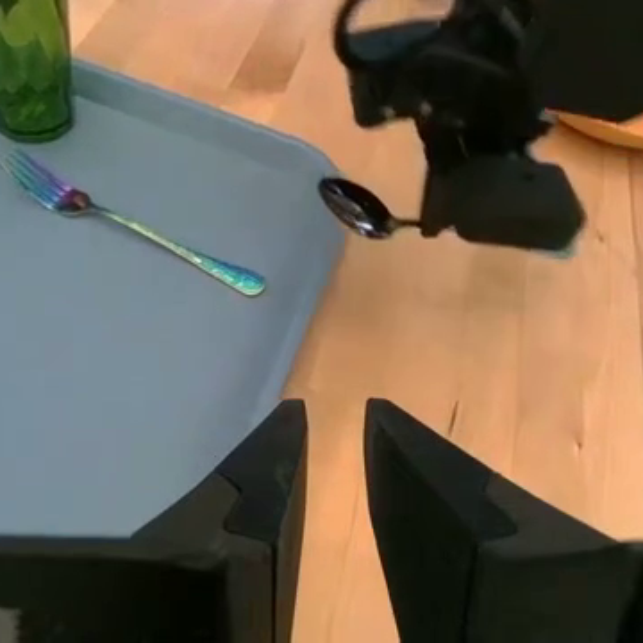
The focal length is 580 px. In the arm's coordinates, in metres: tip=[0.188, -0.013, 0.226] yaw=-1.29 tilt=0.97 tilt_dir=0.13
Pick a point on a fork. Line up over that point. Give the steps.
Fork: pixel (56, 195)
Going straight down, the gripper lands at: (208, 616)
Error right in the picture ~ -0.132 m
Error up in the picture ~ 0.276 m
Picture right, in the arm's axes = (cos(yaw), sin(yaw)) = (cos(-1.29), sin(-1.29)) = (0.277, -0.961)
Picture up, in the arm's axes = (-sin(yaw), cos(yaw)) = (0.961, 0.277)
Move = error right * picture right + error up * picture up = -0.132 * (0.277, -0.961) + 0.276 * (0.961, 0.277) = (0.229, 0.203) m
New position = tip + move = (0.188, -0.013) + (0.229, 0.203) = (0.417, 0.190) m
Distance to move = sqrt(0.229**2 + 0.203**2) = 0.306 m
Lined up before the move (within 0.02 m)? 0.306 >= 0.02, so no
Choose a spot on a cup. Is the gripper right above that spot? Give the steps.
Cup: pixel (9, 33)
Going straight down, the gripper lands at: (208, 616)
Error right in the picture ~ -0.164 m
Error up in the picture ~ 0.333 m
Picture right, in the arm's axes = (cos(yaw), sin(yaw)) = (cos(-1.29), sin(-1.29)) = (0.277, -0.961)
Picture up, in the arm's axes = (-sin(yaw), cos(yaw)) = (0.961, 0.277)
Move = error right * picture right + error up * picture up = -0.164 * (0.277, -0.961) + 0.333 * (0.961, 0.277) = (0.275, 0.250) m
New position = tip + move = (0.188, -0.013) + (0.275, 0.250) = (0.463, 0.237) m
Distance to move = sqrt(0.275**2 + 0.250**2) = 0.372 m
Lined up (within 0.02 m)? 0.372 >= 0.02, so no
